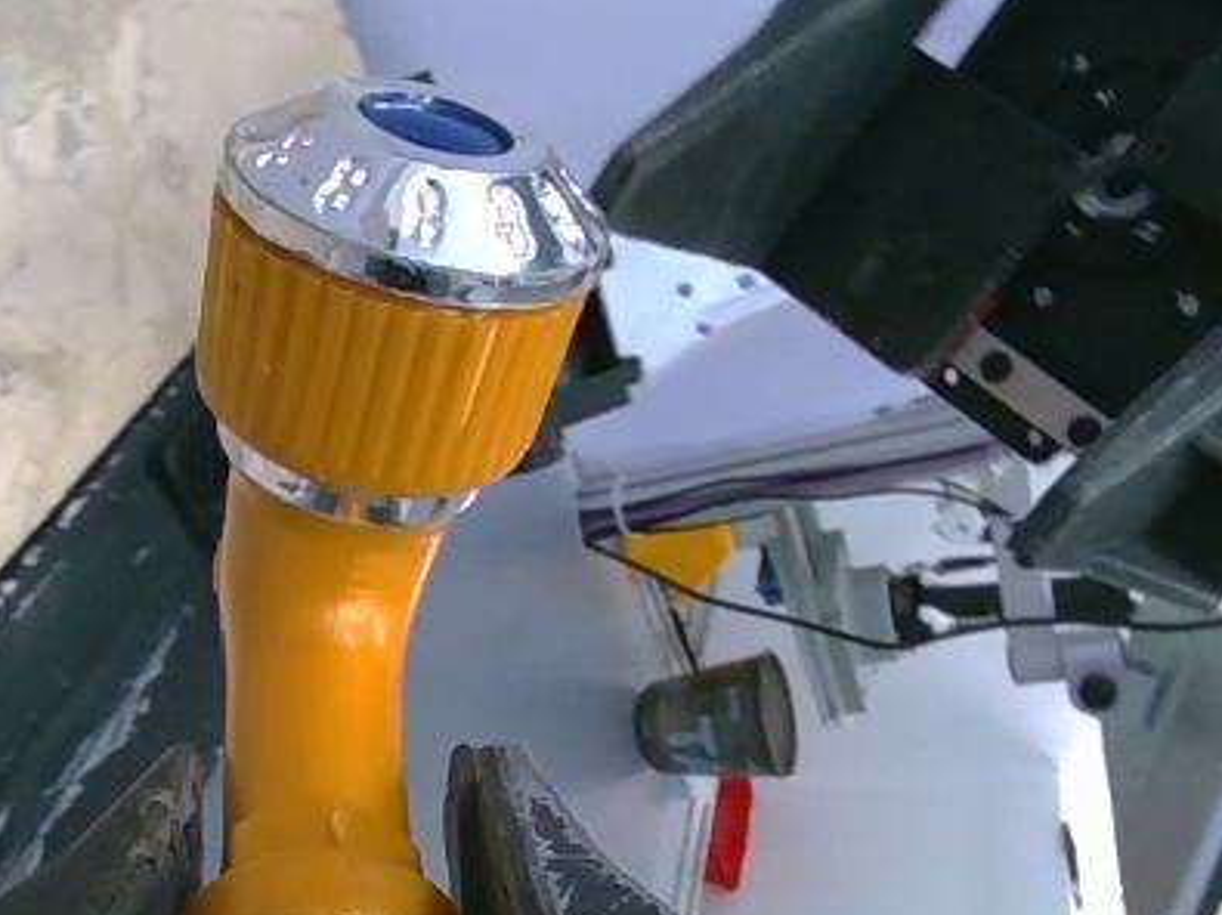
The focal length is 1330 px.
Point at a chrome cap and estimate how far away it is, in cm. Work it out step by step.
Position in the image: (385, 180)
Endpoints: (230, 129), (606, 255)
Size in pixels = sqrt((606 - 230)**2 + (255 - 129)**2) = 397 px
Real size ~ 3.7 cm
Depth = focal length * real size / size in pixels = 1330 * 3.7 / 397 = 12.4 cm
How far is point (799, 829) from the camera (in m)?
3.259
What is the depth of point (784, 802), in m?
3.338
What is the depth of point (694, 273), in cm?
51.2
